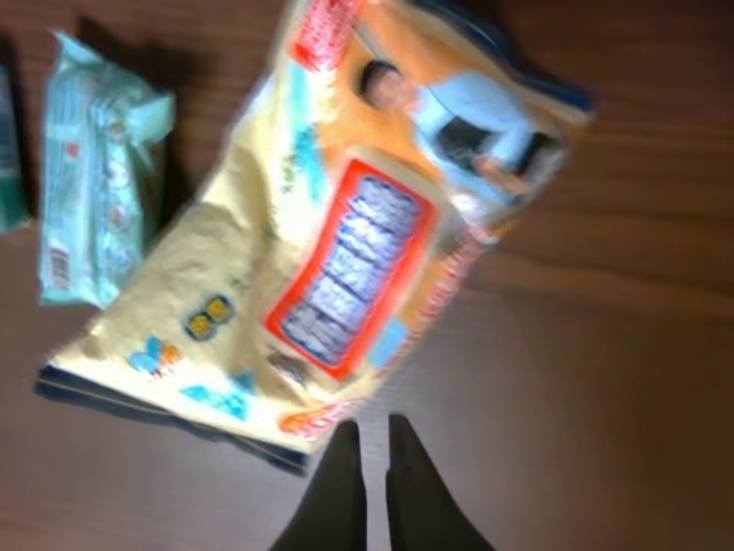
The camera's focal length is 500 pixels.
<question>How far is pixel (505, 372) from me, looking through this camera? No need to be exact. Reply in plain English.</question>
<answer>Relative to the camera, pixel (505, 372) sits at a depth of 25 centimetres.</answer>
<question>If you measured straight from pixel (569, 358) to pixel (104, 470) with a ruler, what would you get? No need to be exact. Reply in plain English.</question>
<answer>The direct distance between pixel (569, 358) and pixel (104, 470) works out to 26 centimetres.</answer>
<question>Quick check: how far is pixel (69, 433) from pixel (483, 414)? No need to be exact. Reply in plain English.</question>
<answer>Measured in 3D, the distance from pixel (69, 433) to pixel (483, 414) is 23 centimetres.</answer>
<question>how far away is pixel (505, 372) from pixel (230, 98)
No need to be exact. Reply in plain English.</question>
<answer>The segment joining pixel (230, 98) and pixel (505, 372) has a length of 18 centimetres.</answer>
<question>Along the viewing direction, how far away is pixel (69, 433)? No need to be exact. Reply in plain English.</question>
<answer>In camera coordinates, pixel (69, 433) has a depth of 28 centimetres.</answer>
